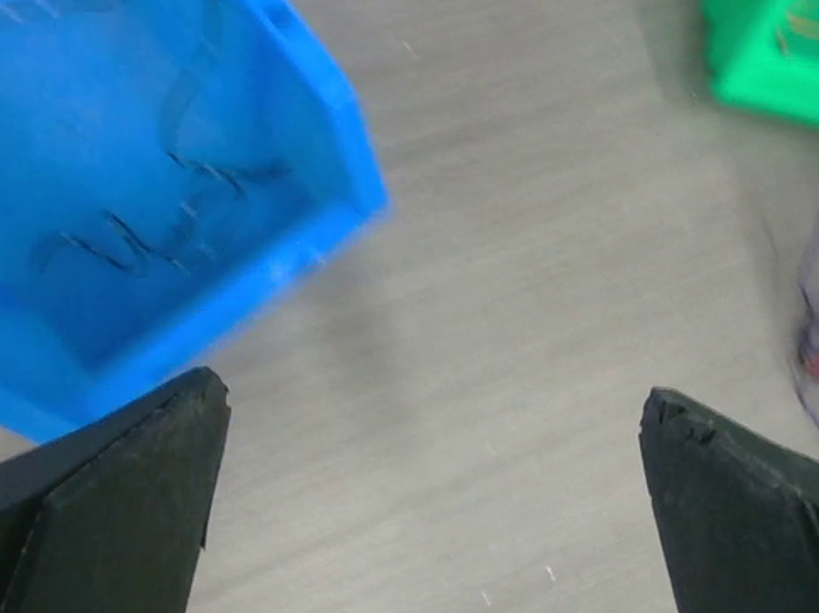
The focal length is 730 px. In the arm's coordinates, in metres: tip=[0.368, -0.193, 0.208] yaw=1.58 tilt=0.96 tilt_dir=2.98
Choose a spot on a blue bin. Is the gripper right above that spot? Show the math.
Blue bin: at (51, 156)
Where the gripper would land: (338, 380)
Error right in the image ≈ -0.122 m
Error up in the image ≈ 0.095 m
Image right, in the arm's axes = (cos(yaw), sin(yaw)) = (cos(1.58), sin(1.58)) = (-0.009, 1.000)
Image up, in the arm's axes = (-sin(yaw), cos(yaw)) = (-1.000, -0.009)
Move = error right × image right + error up × image up = -0.122 × (-0.009, 1.000) + 0.095 × (-1.000, -0.009) = (-0.094, -0.123) m
Target = tip + move = (0.368, -0.193) + (-0.094, -0.123) = (0.274, -0.316) m
Distance to move = √((-0.094)² + (-0.123)²) = 0.155 m
Lined up (within 0.02 m)? 0.155 ≥ 0.02, so no
